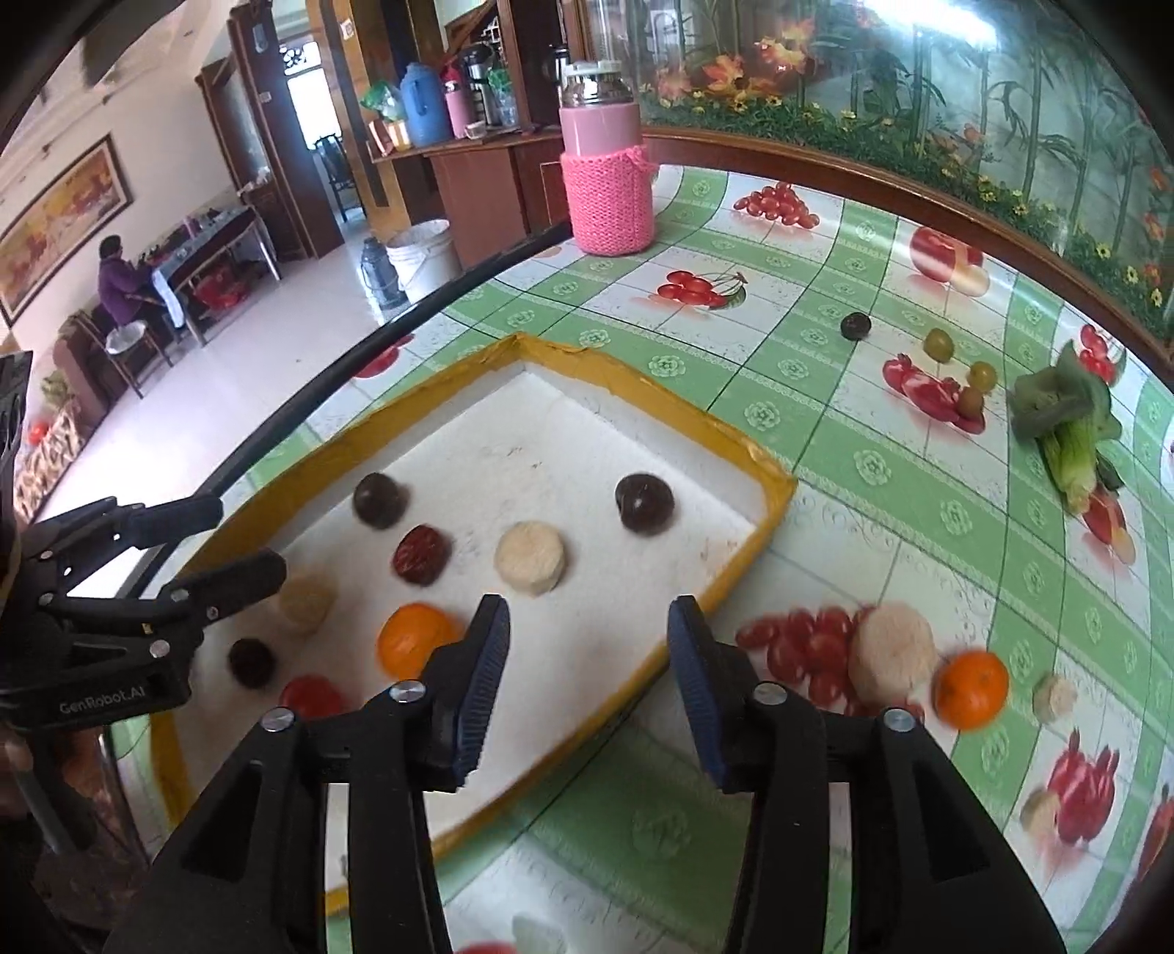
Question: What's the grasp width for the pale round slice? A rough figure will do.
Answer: The width of the pale round slice is 31 mm.

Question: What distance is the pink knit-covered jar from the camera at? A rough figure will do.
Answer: From the viewpoint of this photo, the pink knit-covered jar is 306 mm away.

